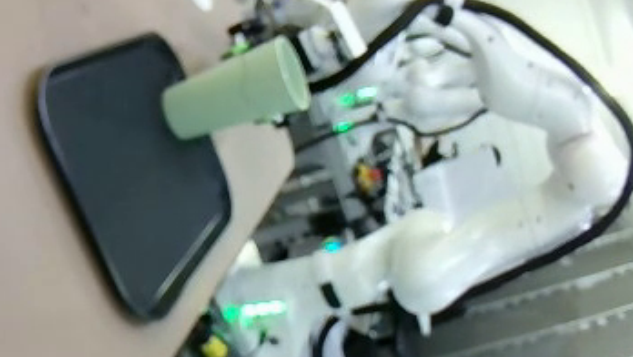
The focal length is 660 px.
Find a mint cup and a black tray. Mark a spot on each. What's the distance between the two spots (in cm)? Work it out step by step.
Mint cup: pixel (261, 84), depth ≈ 73.7 cm
Black tray: pixel (148, 190), depth ≈ 70.6 cm
Offset in the image plane ≈ 17.2 cm
Depth offset = 73.7 - 70.6 = 3.1 cm
Distance = √(offset in the image plane² + depth offset²) = √(17.2² + 3.1²) = 17.5 cm
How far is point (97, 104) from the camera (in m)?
0.651
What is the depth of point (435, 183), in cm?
276.7
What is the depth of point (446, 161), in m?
2.901
